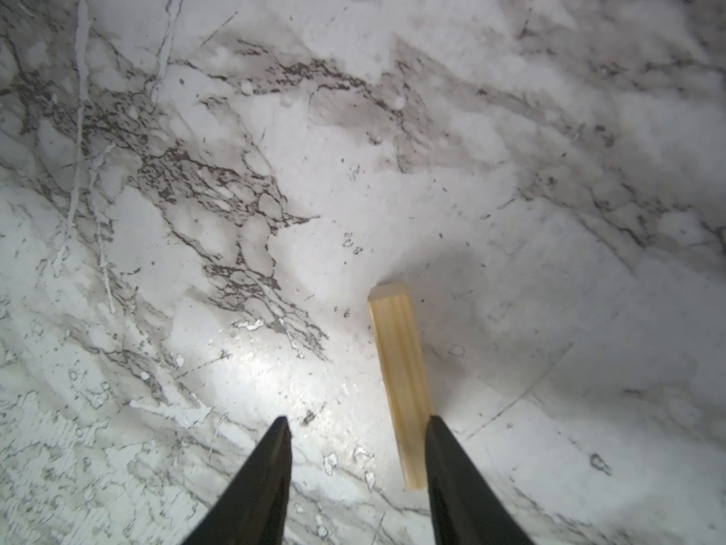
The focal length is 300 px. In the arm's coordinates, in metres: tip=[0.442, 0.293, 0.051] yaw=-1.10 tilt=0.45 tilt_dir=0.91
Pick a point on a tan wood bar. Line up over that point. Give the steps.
Tan wood bar: pixel (400, 373)
Spot straight below the gripper: (373, 382)
Error right in the picture ≈ 0.014 m
Error up in the picture ≈ 0.016 m
Picture right, in the arm's axes = (cos(yaw), sin(yaw)) = (cos(-1.10), sin(-1.10)) = (0.454, -0.891)
Picture up, in the arm's axes = (-sin(yaw), cos(yaw)) = (0.891, 0.454)
Move = error right × picture right + error up × picture up = 0.014 × (0.454, -0.891) + 0.016 × (0.891, 0.454) = (0.021, -0.005) m
Target = tip + move = (0.442, 0.293) + (0.021, -0.005) = (0.463, 0.288) m
Length of the move = √(0.021² + (-0.005)²) = 0.022 m
Lined up to begin with (within 0.02 m)? 0.022 ≥ 0.02, so no
